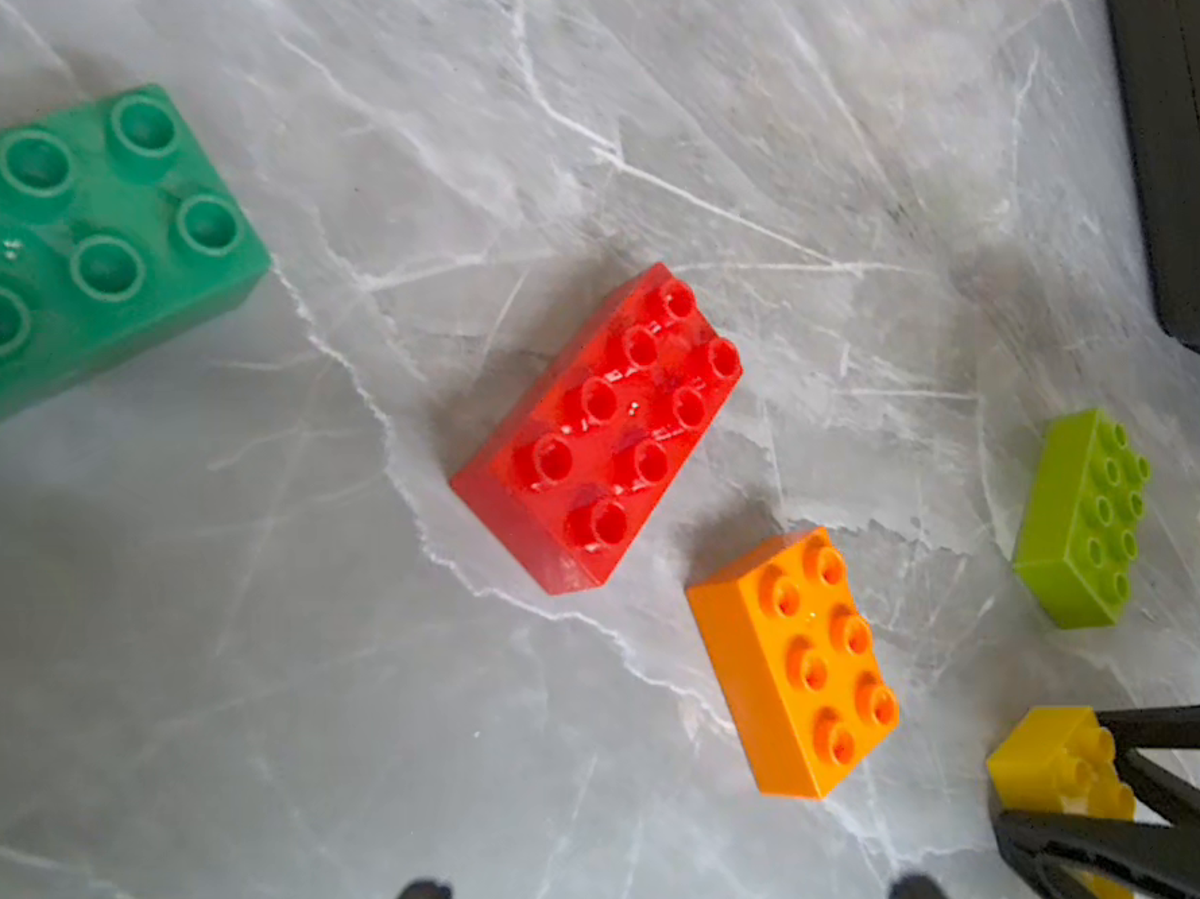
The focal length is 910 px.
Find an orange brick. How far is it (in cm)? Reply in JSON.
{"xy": [812, 702], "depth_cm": 20.1}
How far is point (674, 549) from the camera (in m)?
0.212
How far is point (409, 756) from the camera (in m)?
0.164
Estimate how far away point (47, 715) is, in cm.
13.3
